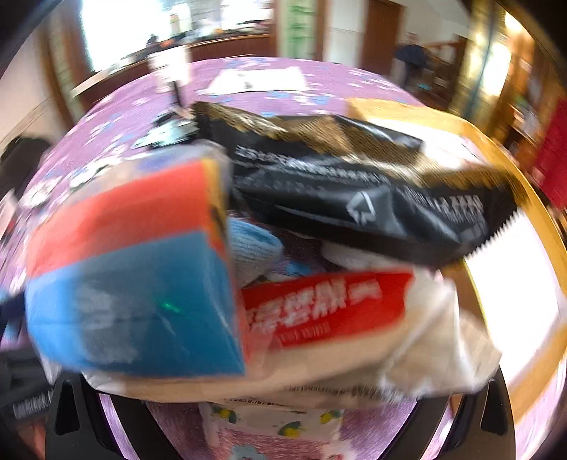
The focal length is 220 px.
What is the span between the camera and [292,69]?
411mm

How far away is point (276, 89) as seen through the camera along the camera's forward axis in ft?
1.033

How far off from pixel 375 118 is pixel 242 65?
460 mm

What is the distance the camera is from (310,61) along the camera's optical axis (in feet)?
1.584

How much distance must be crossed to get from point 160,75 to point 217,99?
0.208 meters

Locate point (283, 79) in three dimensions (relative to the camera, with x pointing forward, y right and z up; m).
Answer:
(0.356, 0.008, 0.342)

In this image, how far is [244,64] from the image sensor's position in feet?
1.435

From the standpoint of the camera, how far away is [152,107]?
319 millimetres

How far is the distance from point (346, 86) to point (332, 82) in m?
0.036

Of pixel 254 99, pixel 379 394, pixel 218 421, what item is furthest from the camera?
pixel 254 99

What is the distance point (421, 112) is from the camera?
0.201 meters

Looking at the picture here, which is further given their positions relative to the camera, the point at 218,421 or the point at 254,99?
the point at 254,99

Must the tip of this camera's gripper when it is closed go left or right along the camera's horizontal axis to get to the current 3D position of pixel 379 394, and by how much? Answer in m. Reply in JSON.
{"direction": "right", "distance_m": 0.033}

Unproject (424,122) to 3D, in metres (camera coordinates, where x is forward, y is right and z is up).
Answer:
(0.211, 0.195, 0.164)

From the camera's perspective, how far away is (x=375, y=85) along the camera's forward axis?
15.33 inches

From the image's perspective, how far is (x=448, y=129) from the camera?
214mm

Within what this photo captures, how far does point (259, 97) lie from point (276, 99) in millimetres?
31

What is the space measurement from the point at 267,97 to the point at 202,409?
1.271ft

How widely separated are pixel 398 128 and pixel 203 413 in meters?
0.318

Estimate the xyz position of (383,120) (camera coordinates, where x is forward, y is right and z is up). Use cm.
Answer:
(20.7, 12.4, 14.7)

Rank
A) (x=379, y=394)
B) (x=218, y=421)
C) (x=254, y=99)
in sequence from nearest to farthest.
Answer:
(x=379, y=394) → (x=218, y=421) → (x=254, y=99)

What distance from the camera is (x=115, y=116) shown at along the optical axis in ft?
1.070

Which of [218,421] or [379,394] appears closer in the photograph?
[379,394]

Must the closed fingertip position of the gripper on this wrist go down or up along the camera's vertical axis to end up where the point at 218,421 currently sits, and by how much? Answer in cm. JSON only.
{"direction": "down", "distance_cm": 5.5}

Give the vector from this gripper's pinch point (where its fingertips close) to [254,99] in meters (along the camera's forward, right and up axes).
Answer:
(0.160, -0.040, 0.266)
